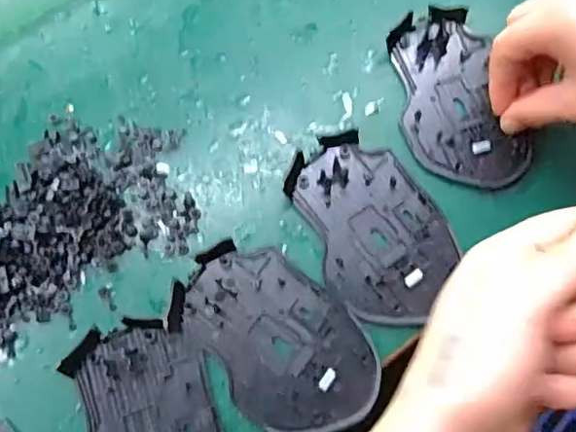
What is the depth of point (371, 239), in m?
0.32
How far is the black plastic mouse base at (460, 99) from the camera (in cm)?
34.3
